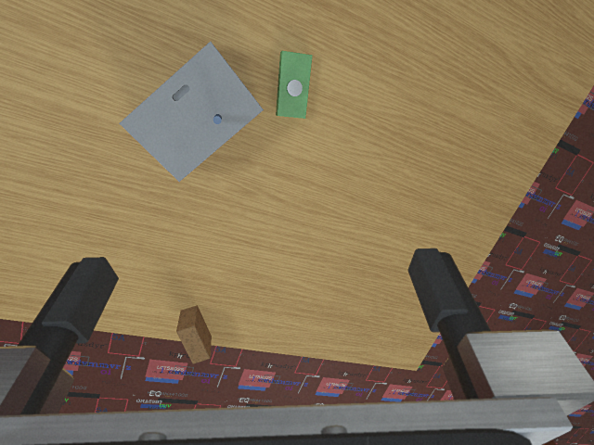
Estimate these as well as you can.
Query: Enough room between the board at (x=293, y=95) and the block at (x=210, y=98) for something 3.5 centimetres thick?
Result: no
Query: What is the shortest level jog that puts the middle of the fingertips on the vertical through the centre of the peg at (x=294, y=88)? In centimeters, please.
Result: 8.4
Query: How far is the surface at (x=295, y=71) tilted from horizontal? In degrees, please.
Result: 0
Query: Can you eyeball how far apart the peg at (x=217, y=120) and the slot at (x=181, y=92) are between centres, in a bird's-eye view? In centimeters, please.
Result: 3.6
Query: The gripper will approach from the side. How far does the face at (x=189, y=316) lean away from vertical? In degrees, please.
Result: 0
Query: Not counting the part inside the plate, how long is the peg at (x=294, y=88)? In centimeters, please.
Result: 0.7
